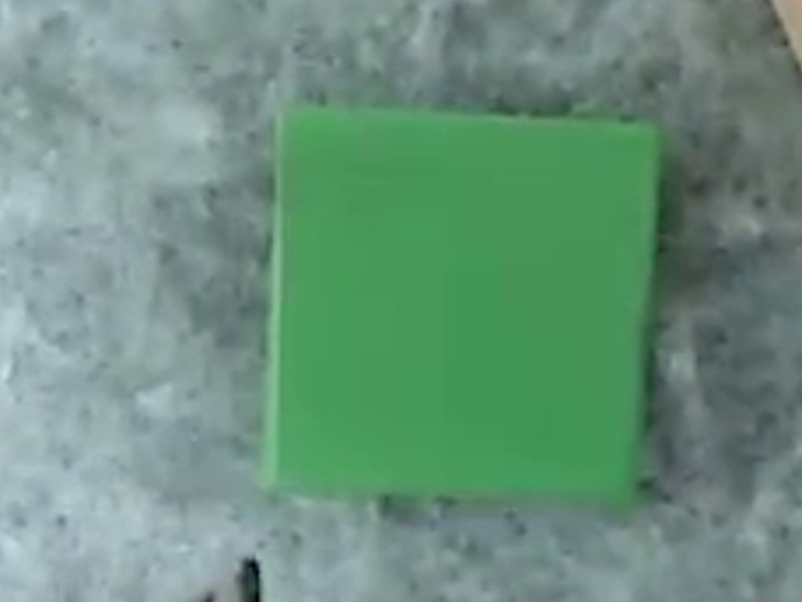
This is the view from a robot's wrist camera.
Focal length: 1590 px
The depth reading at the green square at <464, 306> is 0.13 m.
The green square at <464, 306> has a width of 0.03 m.
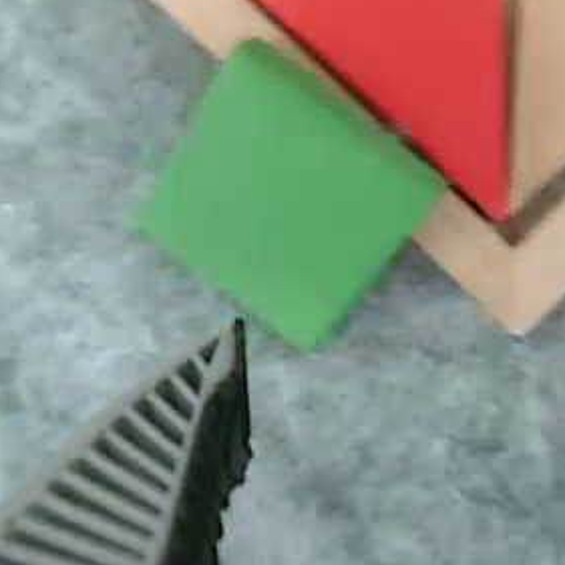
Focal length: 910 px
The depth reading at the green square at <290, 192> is 0.13 m.
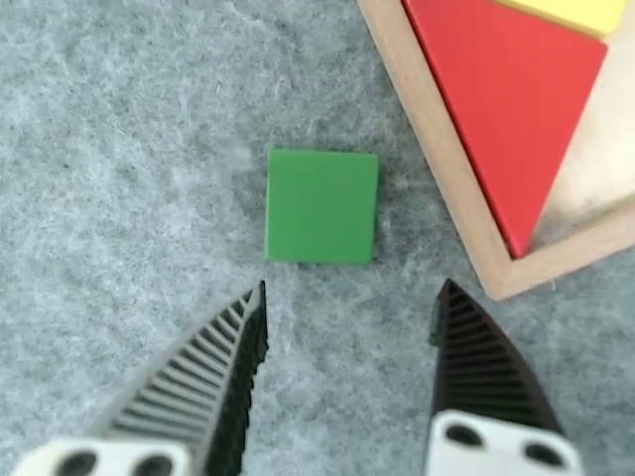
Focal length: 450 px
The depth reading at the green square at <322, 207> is 0.13 m.
